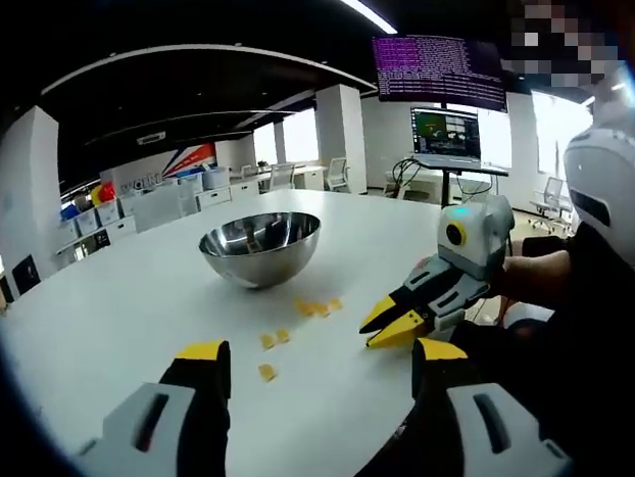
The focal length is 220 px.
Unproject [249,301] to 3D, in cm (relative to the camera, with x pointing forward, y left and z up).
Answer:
(31.2, 10.5, -9.7)

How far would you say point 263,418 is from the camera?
0.137 meters

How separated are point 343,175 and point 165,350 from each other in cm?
376.4

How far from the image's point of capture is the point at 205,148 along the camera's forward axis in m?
6.032

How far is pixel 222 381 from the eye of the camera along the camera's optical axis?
7.5cm

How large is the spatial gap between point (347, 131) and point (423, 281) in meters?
4.223

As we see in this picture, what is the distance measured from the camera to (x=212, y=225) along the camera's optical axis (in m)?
0.759

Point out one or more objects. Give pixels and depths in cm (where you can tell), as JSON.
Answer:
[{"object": "monitor", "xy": [445, 137], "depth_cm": 75.1}, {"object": "wall screen", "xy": [438, 67]}, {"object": "long white desk", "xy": [111, 307]}]

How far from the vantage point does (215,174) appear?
2251mm

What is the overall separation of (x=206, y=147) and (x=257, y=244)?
24.044 ft

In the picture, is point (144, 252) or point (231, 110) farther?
point (231, 110)

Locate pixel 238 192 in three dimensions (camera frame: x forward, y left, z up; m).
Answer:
(2.458, 0.958, 0.555)

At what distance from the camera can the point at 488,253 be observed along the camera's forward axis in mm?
159

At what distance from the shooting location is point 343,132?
12.482ft

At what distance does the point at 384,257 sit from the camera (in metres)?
0.403

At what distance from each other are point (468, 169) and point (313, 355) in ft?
2.474

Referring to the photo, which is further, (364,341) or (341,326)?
(341,326)

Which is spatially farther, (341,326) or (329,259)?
(329,259)
